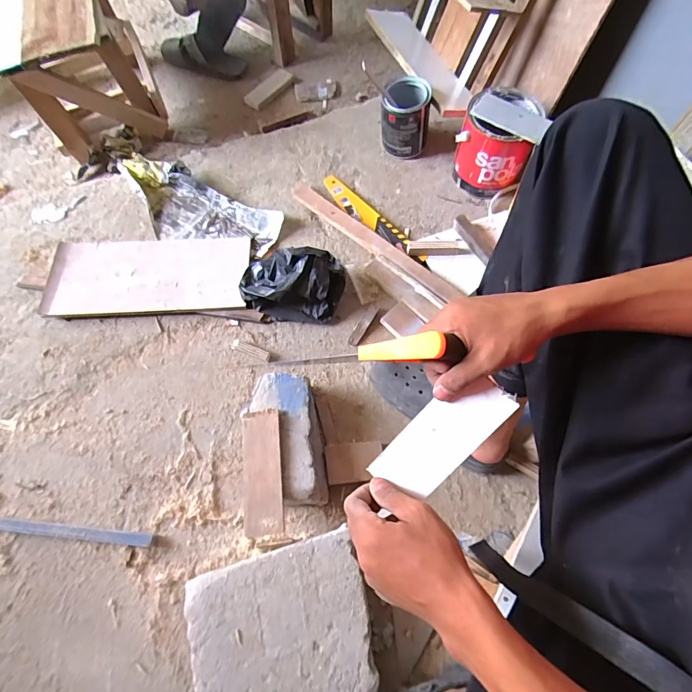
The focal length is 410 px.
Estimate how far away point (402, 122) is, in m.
0.888
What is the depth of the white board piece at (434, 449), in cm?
38.5
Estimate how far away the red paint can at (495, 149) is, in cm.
89.9
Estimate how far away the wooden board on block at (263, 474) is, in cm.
62.5
